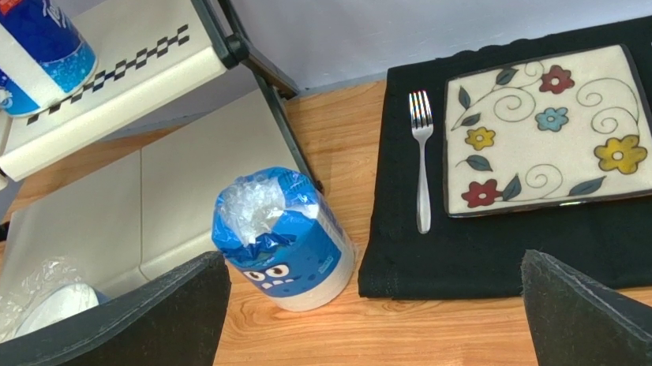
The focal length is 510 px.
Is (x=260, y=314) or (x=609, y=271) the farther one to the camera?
(x=260, y=314)

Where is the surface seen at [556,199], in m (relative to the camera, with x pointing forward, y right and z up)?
(0.473, 0.223, -0.015)

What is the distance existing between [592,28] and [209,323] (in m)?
0.622

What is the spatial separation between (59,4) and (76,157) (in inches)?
10.97

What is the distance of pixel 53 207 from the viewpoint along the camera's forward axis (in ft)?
2.639

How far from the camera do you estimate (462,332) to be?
1.501 ft

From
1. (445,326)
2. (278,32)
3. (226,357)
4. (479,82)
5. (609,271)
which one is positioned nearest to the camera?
(609,271)

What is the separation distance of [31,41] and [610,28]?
617 millimetres

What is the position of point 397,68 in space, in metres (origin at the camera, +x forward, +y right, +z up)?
(0.701, 0.099, 0.157)

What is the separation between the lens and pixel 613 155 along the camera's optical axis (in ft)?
1.578

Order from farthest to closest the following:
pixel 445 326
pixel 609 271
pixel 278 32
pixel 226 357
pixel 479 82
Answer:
1. pixel 278 32
2. pixel 479 82
3. pixel 226 357
4. pixel 445 326
5. pixel 609 271

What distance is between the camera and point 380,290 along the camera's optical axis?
1.623 ft

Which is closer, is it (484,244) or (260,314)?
(484,244)

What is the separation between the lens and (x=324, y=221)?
1.597 feet

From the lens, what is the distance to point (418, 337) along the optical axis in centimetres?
47.2

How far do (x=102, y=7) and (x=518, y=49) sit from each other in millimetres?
507

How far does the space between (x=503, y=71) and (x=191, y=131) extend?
45.6 cm

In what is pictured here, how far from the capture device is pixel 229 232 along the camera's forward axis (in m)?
0.491

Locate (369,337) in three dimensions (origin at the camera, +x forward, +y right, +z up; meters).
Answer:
(0.494, 0.043, -0.153)

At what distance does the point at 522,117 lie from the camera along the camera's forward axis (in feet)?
1.832

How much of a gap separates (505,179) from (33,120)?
0.477 metres

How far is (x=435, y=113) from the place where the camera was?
0.622 meters
